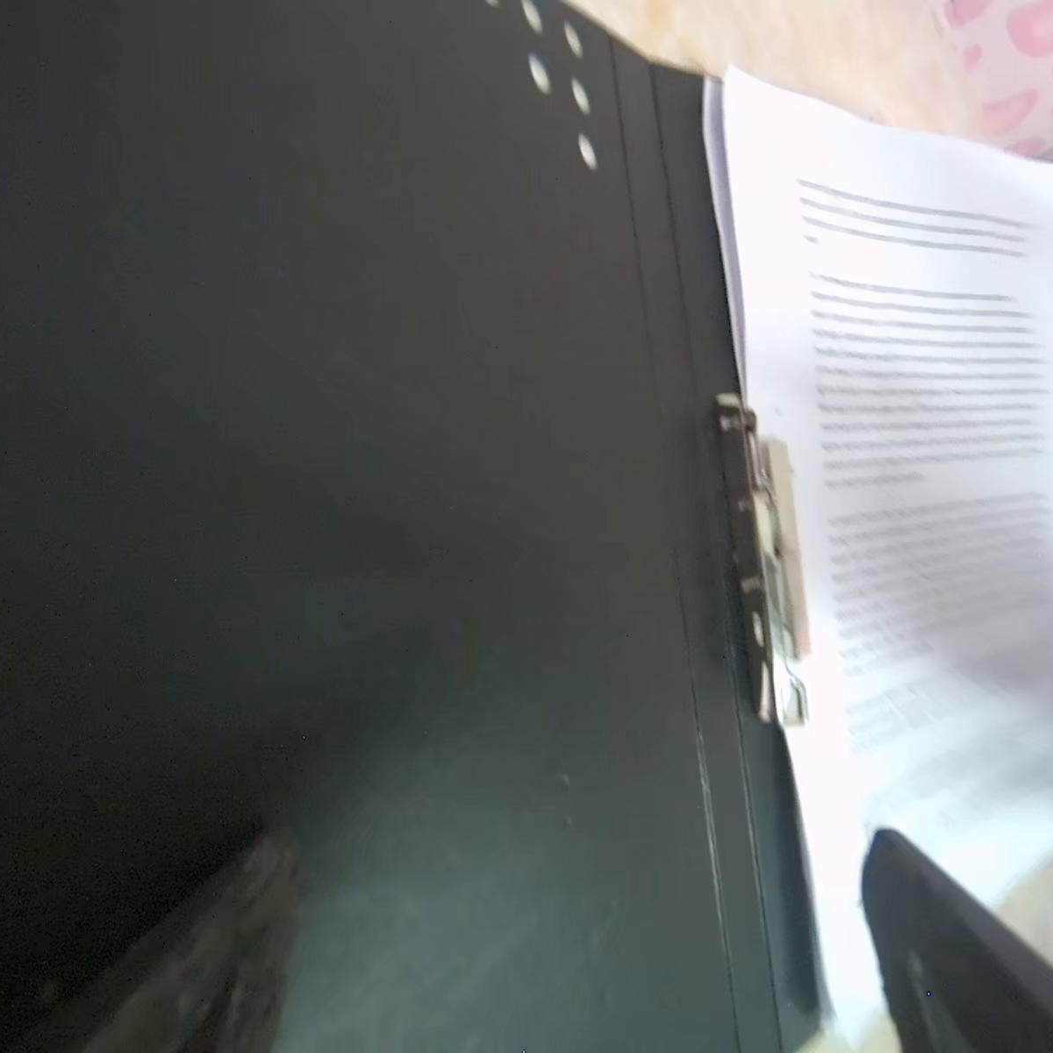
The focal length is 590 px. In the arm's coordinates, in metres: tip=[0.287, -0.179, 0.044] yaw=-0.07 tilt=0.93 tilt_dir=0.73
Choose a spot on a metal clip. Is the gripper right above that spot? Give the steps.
Metal clip: pixel (752, 458)
Spot straight below the gripper: (458, 818)
Offset right in the picture: about 0.102 m
Offset up in the picture: about 0.085 m
Picture right, in the arm's axes = (cos(yaw), sin(yaw)) = (cos(-0.07), sin(-0.07)) = (0.998, -0.070)
Picture up, in the arm's axes = (-sin(yaw), cos(yaw)) = (0.070, 0.998)
Move = offset right * picture right + offset up * picture up = 0.102 * (0.998, -0.070) + 0.085 * (0.070, 0.998) = (0.108, 0.078) m
Goal = tip + move = (0.287, -0.179) + (0.108, 0.078) = (0.395, -0.101) m
Distance to move = sqrt(0.108^2 + 0.078^2) = 0.133 m
Lined up (within 0.02 m)? 0.133 >= 0.02, so no
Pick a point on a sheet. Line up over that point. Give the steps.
Sheet: pixel (898, 239)
Spot straight below the gripper: (458, 818)
Offset right in the picture: about 0.209 m
Offset up in the picture: about 0.197 m
Picture right, in the arm's axes = (cos(yaw), sin(yaw)) = (cos(-0.07), sin(-0.07)) = (0.998, -0.070)
Picture up, in the arm's axes = (-sin(yaw), cos(yaw)) = (0.070, 0.998)
Move = offset right * picture right + offset up * picture up = 0.209 * (0.998, -0.070) + 0.197 * (0.070, 0.998) = (0.222, 0.182) m
Goal = tip + move = (0.287, -0.179) + (0.222, 0.182) = (0.509, 0.003) m
Distance to move = sqrt(0.222^2 + 0.182^2) = 0.287 m
Lined up already (within 0.02 m)? 0.287 >= 0.02, so no
